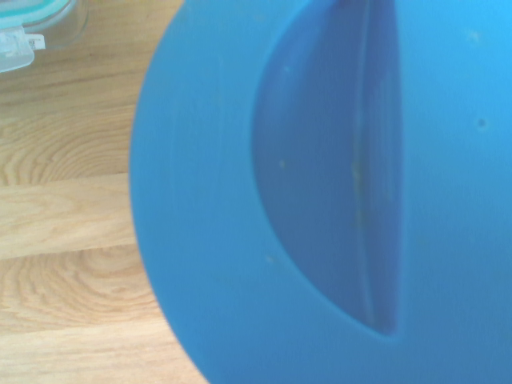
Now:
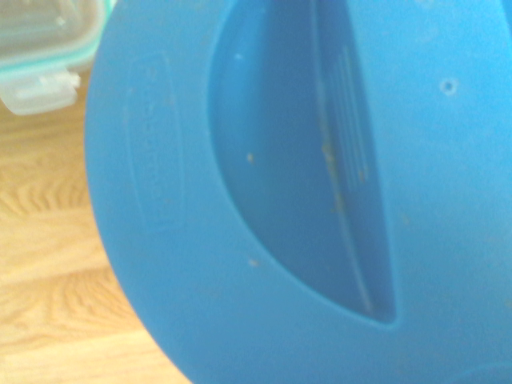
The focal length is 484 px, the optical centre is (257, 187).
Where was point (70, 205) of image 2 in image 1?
[30, 181]
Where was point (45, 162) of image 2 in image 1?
[6, 132]
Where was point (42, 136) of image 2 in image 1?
[5, 103]
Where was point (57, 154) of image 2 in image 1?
[20, 123]
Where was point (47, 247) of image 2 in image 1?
[2, 226]
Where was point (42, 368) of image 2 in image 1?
out of view
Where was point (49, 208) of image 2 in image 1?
[7, 183]
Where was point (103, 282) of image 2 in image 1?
[59, 269]
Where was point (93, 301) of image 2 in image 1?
[47, 289]
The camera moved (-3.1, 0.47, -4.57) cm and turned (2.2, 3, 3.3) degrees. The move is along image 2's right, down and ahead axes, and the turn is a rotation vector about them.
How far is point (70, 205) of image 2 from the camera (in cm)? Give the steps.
Match in image 1: (30, 181)
Lens distortion: small
With the camera's turn undone = (30, 181) rotated by (-2.2, -3, -3.3) degrees = (-1, 214)
Disparity in x = -1 − 70 = -71 px
Pixels from centre = -1 − 257 = -258 px
Depth = (focal length × move right − pixels from centre × move ahead) / disparity = (484 × (-3.1) − (-258) × (-4.57)) / (-71) = (-1500.4 − 1179.06) / (-71) = -2679.46 / (-71) = 37.7 cm
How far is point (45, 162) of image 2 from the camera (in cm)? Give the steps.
Match in image 1: (6, 132)
Lens distortion: small
With the camera's turn undone = (6, 132) rotated by (-2.2, -3, -3.3) degrees = (-29, 165)
Disparity in x = -29 − 45 = -74 px
Pixels from centre = -29 − 257 = -286 px
Depth = (focal length × move right − pixels from centre × move ahead) / disparity = (484 × (-3.1) − (-286) × (-4.57)) / (-74) = (-1500.4 − 1307.02) / (-74) = -2807.42 / (-74) = 37.9 cm
